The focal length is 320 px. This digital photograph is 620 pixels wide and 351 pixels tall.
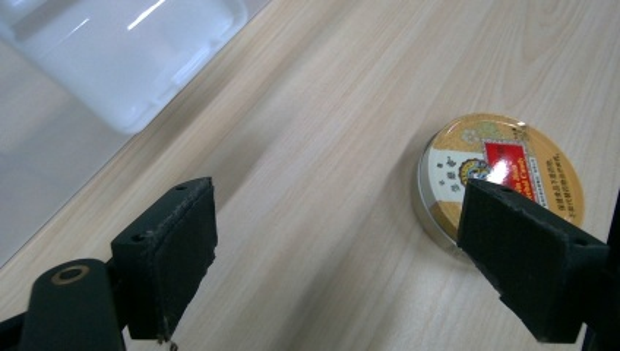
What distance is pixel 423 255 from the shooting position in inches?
5.84

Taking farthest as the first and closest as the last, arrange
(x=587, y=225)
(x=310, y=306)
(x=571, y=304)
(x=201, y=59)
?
(x=587, y=225)
(x=310, y=306)
(x=201, y=59)
(x=571, y=304)

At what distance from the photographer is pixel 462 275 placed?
0.146m

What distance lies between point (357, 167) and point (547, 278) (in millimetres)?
105

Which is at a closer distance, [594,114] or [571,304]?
[571,304]

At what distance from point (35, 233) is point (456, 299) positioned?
0.630 ft

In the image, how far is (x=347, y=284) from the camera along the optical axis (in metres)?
0.141

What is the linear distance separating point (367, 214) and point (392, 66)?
0.095m

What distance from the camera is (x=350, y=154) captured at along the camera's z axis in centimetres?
16.7

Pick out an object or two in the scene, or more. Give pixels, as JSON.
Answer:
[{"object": "round tin", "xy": [502, 179]}]

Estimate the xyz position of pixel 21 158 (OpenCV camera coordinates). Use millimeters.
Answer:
(-141, -8, 154)

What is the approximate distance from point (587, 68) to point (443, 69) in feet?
0.314

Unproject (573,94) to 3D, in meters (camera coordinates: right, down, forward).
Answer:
(0.162, -0.049, 0.192)

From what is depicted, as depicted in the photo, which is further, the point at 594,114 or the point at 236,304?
the point at 594,114

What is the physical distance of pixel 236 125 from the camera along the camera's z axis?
0.169 metres

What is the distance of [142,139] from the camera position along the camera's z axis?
6.40 inches

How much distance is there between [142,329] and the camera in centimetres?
6.5

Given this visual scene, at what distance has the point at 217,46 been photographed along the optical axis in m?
0.121
